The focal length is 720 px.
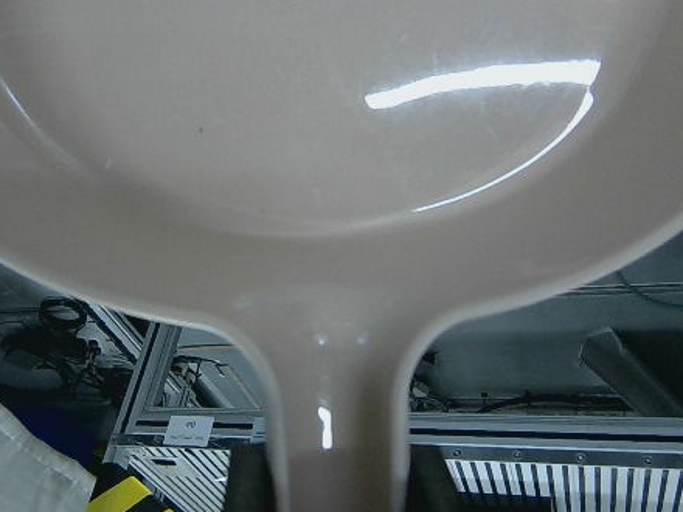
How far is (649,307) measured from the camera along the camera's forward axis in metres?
1.834

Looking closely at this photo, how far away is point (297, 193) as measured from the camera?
21.4 cm

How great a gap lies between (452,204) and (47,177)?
4.52 inches

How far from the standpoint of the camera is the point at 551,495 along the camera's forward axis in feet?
3.421

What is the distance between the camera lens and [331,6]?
0.211m

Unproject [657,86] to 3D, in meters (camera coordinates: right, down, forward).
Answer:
(0.086, -0.046, 0.202)

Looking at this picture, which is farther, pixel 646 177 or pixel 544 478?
pixel 544 478

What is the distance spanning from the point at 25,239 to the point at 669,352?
6.758 ft

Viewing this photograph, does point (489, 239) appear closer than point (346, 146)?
Yes

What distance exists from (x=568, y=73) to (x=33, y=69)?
6.09 inches

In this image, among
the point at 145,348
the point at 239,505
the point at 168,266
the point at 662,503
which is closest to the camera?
the point at 239,505

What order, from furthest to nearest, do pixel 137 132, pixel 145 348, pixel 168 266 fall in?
pixel 145 348 → pixel 137 132 → pixel 168 266

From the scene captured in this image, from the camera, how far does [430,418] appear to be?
3.457ft

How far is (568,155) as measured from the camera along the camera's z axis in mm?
211

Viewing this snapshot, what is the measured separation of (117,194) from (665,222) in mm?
139

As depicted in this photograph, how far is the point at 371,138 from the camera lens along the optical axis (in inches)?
8.52

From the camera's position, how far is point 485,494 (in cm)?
108.4

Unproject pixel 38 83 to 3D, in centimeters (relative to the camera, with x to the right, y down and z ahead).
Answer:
(-8.6, -4.9, 19.8)

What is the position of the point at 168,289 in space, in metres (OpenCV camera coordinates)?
(-0.040, 0.008, 0.163)

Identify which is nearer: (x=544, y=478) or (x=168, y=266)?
(x=168, y=266)

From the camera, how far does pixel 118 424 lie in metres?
1.207

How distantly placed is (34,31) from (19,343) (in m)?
2.509
